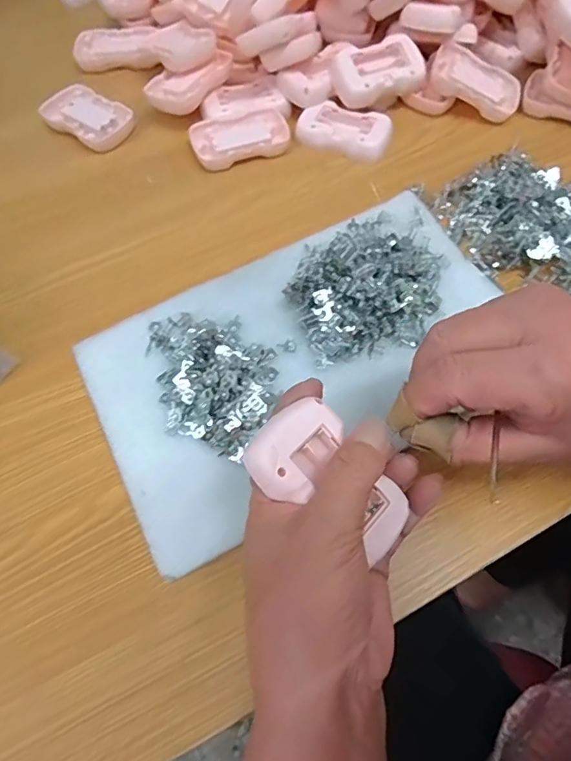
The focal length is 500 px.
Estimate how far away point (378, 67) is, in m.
0.456
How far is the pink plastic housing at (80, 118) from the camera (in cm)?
48.7
